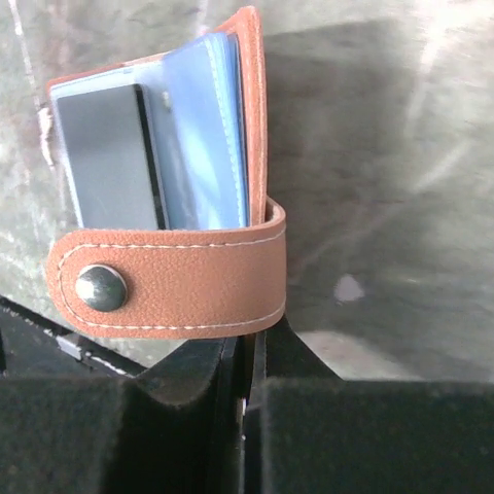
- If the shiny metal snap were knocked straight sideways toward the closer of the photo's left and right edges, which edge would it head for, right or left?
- left
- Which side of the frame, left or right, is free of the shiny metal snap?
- right
